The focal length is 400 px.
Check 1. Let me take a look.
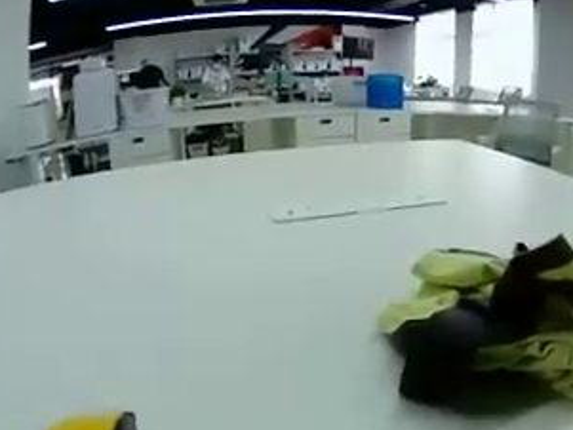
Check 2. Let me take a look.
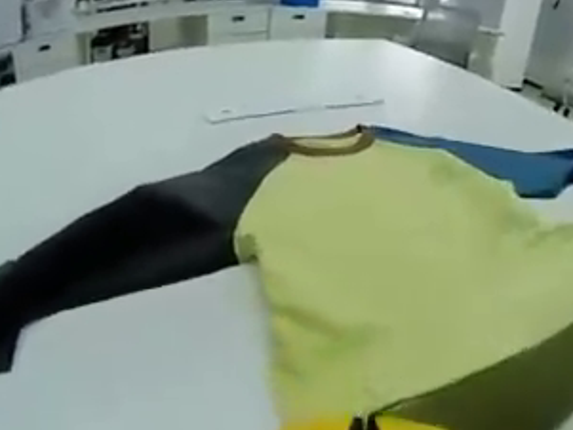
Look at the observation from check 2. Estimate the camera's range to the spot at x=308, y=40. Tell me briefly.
Estimated at 1143 mm.

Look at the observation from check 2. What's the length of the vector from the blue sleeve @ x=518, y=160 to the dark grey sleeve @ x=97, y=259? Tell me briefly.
Straight line: 506 mm.

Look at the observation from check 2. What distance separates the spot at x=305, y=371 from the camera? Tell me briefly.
Somewhere near 219 mm.

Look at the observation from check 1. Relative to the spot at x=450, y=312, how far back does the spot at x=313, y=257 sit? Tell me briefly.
Roughly 241 mm farther from the camera.

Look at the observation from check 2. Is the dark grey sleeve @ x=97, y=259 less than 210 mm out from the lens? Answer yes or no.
No

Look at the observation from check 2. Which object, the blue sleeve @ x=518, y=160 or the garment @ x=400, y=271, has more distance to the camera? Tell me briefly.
I'd go with the blue sleeve.

